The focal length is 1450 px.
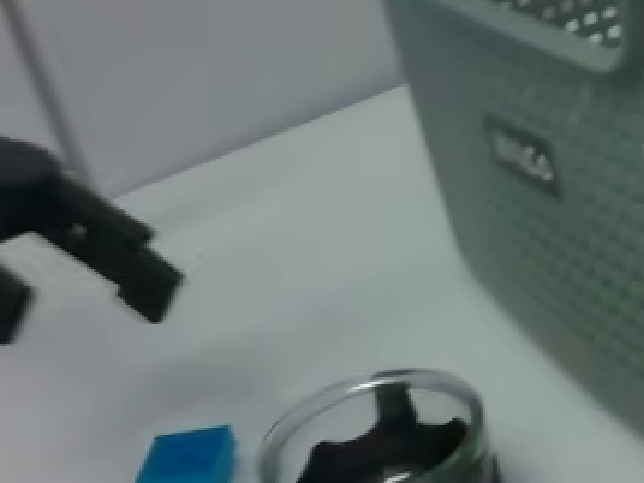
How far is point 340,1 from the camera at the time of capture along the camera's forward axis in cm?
88.8

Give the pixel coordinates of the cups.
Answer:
(380, 476)

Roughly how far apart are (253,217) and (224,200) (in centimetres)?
3.8

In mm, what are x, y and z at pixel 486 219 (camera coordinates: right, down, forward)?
(65, -9, 574)

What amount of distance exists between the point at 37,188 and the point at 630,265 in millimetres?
213

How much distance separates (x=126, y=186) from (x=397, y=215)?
0.220 m

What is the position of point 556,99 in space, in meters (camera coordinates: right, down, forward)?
(0.073, -0.044, 0.447)

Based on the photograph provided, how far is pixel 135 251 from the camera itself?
21.48 inches

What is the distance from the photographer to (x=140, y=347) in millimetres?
685

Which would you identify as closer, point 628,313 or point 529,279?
point 628,313

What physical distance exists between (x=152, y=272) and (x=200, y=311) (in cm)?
15.3

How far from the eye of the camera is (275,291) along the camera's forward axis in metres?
0.696

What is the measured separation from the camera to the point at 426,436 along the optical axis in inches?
19.33

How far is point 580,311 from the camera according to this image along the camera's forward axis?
1.650 feet

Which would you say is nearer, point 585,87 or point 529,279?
point 585,87

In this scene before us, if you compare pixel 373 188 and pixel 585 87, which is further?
pixel 373 188

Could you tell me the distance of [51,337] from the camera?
2.373 feet

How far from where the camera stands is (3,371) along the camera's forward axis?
2.315 feet
